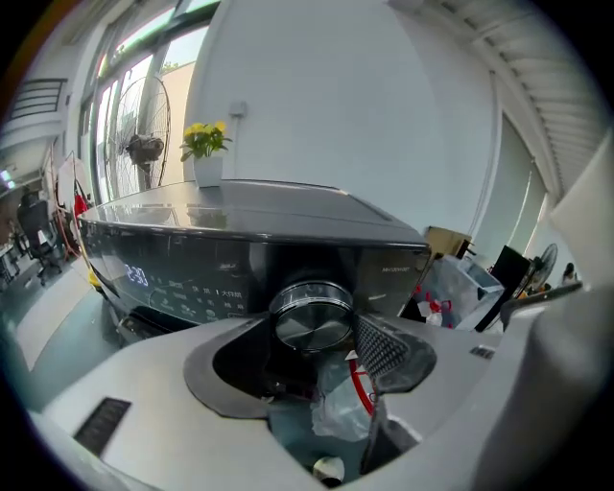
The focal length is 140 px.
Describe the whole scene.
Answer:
A fisheye view shows a gripper at the front of a black appliance that has a round knob, a lit display and a white pot of yellow flowers on top. Behind it are a plain pale wall, tall windows and a large fan. An office chair is off to the left, and a clear plastic container and assorted items are on the right.
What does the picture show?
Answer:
A gripper's jaws are around the round metallic knob on the front of a black appliance with a lit digital display.
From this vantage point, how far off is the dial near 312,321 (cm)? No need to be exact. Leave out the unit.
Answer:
10
